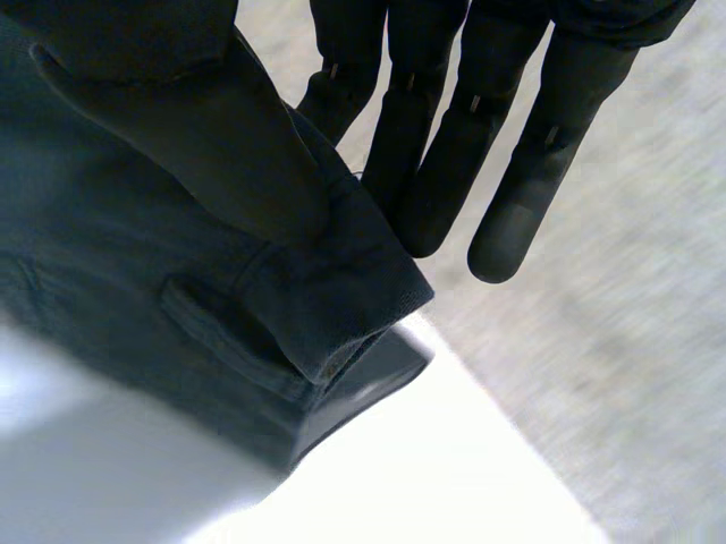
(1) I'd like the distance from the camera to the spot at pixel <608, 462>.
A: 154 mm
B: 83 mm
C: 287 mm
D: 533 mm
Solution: D
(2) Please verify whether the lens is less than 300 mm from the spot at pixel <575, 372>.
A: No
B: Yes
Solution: A
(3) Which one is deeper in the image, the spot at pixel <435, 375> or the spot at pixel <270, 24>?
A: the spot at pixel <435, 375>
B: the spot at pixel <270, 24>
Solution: B
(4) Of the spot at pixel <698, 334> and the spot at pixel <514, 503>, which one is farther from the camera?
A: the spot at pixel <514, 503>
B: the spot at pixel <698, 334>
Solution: B
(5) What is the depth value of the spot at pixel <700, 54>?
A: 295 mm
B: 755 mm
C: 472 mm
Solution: C
